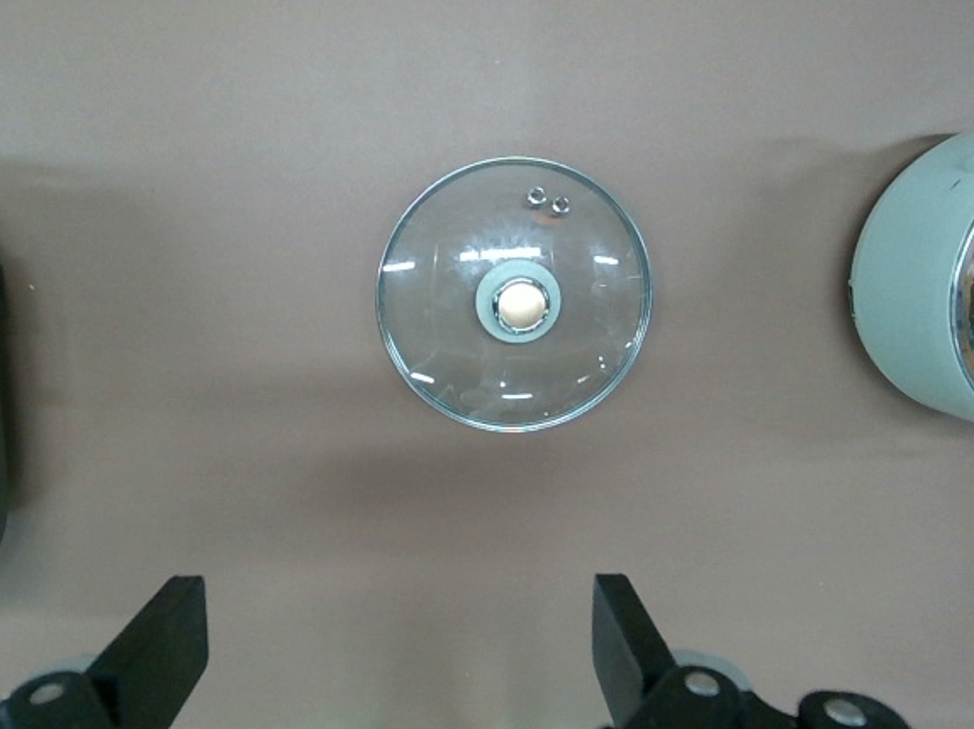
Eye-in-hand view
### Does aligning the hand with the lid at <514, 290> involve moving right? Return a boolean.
true

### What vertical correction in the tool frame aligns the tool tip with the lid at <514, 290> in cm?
7.0 cm up

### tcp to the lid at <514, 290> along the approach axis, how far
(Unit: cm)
38.3 cm

